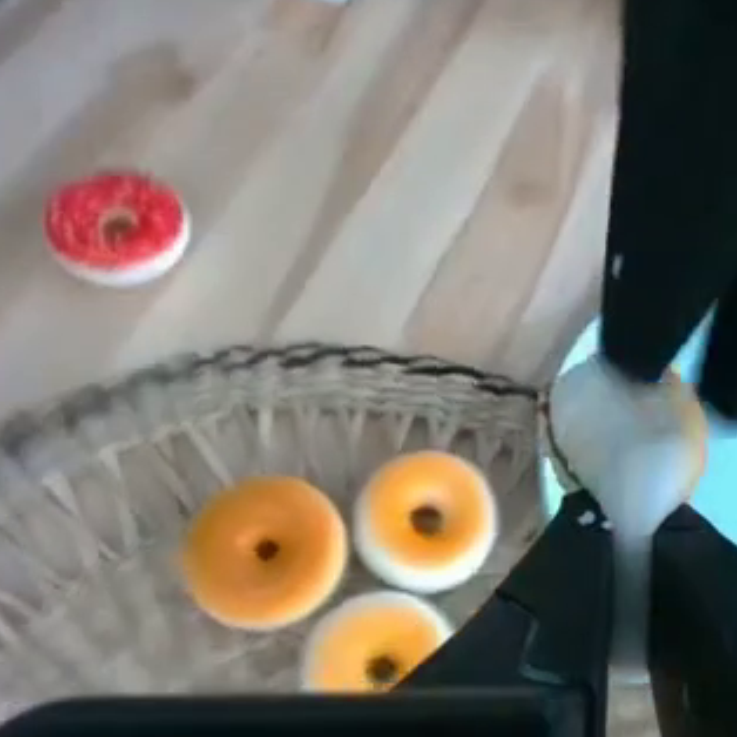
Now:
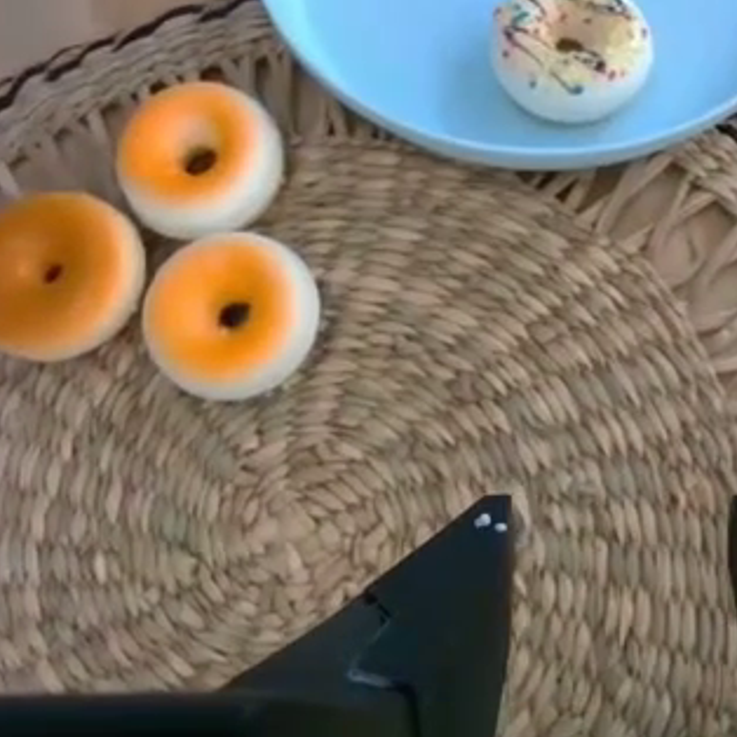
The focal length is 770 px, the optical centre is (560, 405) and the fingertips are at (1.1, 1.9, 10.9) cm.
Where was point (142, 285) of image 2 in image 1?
[326, 594]
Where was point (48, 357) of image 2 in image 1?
[225, 620]
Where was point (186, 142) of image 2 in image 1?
[425, 501]
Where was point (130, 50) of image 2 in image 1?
[416, 380]
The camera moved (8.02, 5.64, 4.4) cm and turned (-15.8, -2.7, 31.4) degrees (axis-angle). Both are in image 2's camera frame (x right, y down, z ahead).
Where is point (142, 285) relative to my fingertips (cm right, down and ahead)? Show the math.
Same point in image 1: (326, 594)
Lens distortion: small
With the camera's turn undone = (326, 594) rotated by (15.8, 2.7, -31.4) degrees = (443, 466)
Shift in x = 443 - 142 = 301 px
Pixels from centre = 443 - 560 = -117 px
Depth = (focal length · move right - pixels from centre · move ahead) / shift = (770 · 8.02 - (-117) · 4.4) / 301 = (6175.4 - (-514.8)) / 301 = 6690.2 / 301 = 22.2 cm
Right of the camera ≈ -12.2 cm
Down from the camera ≈ -3.5 cm
From the fingertips = (right, down, depth) - fingertips = (-12.2, -3.5, 22.2) - (1.1, 1.9, 10.9) = (-13.3, -5.4, 11.3) cm
Would closing now pinch that exact spot? no
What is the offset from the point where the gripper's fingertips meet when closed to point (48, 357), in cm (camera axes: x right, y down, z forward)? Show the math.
Same point in image 1: (225, 620)
Lens distortion: small
With the camera's turn undone = (225, 620) rotated by (15.8, 2.7, -31.4) degrees = (379, 532)
Shift in x = 379 - 48 = 331 px
Pixels from centre = 379 - 560 = -181 px
Depth = (focal length · move right - pixels from centre · move ahead) / shift = (770 · 8.02 - (-181) · 4.4) / 331 = (6175.4 - (-796.4)) / 331 = 6971.8 / 331 = 21.1 cm
Right of the camera ≈ -14.2 cm
Down from the camera ≈ -1.3 cm
From the fingertips = (right, down, depth) - fingertips = (-14.2, -1.3, 21.1) - (1.1, 1.9, 10.9) = (-15.3, -3.2, 10.2) cm
Would closing now pinch that exact spot? no
